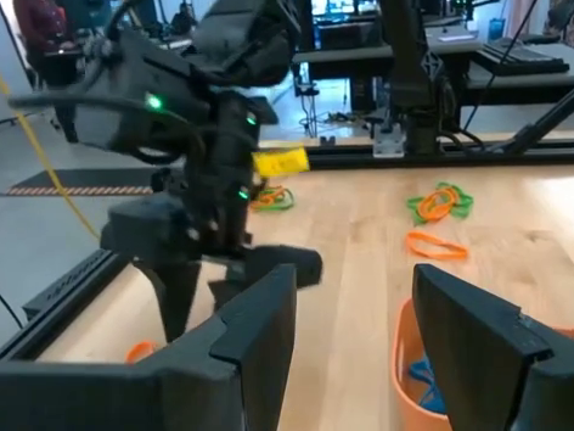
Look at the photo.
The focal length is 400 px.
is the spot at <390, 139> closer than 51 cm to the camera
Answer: No.
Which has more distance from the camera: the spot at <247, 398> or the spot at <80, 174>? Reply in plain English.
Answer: The spot at <80, 174>.
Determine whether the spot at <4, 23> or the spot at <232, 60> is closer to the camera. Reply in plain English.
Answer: The spot at <232, 60>.
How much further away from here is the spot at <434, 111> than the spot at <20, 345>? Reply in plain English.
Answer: 25.4 cm farther.
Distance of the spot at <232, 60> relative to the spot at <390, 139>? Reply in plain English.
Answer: The distance is about 45.9 cm.
